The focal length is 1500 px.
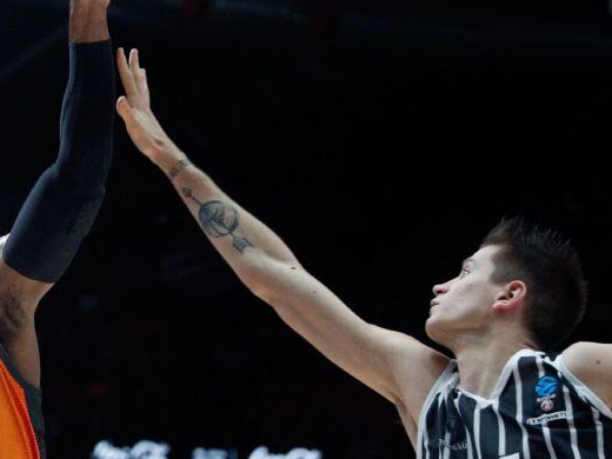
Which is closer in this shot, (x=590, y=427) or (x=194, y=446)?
(x=590, y=427)

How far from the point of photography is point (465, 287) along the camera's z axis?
138 inches

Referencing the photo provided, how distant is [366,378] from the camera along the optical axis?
3712mm

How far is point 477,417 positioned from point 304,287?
1.95 feet

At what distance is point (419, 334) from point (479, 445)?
16.7 metres

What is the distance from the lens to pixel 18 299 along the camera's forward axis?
377 centimetres

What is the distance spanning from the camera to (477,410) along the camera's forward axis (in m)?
3.32

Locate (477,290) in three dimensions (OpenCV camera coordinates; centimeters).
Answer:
(40, 14, 349)

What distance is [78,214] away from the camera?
12.2 ft

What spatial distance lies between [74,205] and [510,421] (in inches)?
47.3

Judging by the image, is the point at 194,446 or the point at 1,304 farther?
the point at 194,446

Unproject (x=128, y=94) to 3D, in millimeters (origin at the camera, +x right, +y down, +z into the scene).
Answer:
(-493, -375, 4153)

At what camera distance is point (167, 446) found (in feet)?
58.9

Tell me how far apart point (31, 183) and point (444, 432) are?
14370 mm

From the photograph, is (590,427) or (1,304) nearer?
(590,427)

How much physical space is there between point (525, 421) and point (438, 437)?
229 mm

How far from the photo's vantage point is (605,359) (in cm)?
321

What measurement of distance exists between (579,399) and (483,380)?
258 millimetres

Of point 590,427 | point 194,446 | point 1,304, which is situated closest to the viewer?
point 590,427

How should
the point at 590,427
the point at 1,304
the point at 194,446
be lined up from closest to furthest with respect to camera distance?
the point at 590,427 < the point at 1,304 < the point at 194,446

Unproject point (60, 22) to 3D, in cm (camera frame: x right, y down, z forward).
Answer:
(-248, -209, 1507)

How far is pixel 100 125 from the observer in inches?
148

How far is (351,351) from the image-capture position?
143 inches
